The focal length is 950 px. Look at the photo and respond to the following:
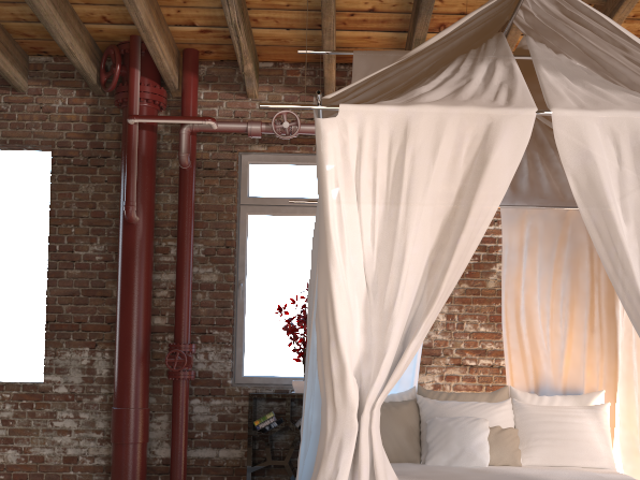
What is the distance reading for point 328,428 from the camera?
3664 mm

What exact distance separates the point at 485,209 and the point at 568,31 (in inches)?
38.9

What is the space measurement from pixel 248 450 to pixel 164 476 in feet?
2.47

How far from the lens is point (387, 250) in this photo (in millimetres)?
3750

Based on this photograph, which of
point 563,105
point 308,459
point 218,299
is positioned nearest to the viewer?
point 563,105

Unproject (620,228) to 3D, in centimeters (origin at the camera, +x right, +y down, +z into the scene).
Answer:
(117, -5, 367)

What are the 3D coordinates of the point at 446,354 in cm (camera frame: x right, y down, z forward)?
(96, 87, 714)

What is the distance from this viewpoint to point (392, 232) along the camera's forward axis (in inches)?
147

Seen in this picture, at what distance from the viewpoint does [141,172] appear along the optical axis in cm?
705

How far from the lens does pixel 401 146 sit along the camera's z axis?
148 inches

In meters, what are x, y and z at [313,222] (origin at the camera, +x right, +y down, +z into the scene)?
(-0.05, -0.13, 7.38)

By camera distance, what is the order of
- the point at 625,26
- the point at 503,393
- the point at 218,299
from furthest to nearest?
the point at 218,299, the point at 625,26, the point at 503,393

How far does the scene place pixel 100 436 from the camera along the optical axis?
711 centimetres

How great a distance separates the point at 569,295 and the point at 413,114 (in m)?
2.63

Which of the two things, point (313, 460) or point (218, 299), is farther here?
point (218, 299)

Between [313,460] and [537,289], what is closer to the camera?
[313,460]

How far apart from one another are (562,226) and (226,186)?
2.65m

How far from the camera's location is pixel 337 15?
6.56 metres

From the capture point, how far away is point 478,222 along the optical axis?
12.2ft

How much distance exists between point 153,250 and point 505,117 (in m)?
3.90

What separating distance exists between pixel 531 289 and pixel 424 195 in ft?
7.91

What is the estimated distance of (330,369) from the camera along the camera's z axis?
369cm

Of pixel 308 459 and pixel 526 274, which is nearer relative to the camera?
pixel 308 459
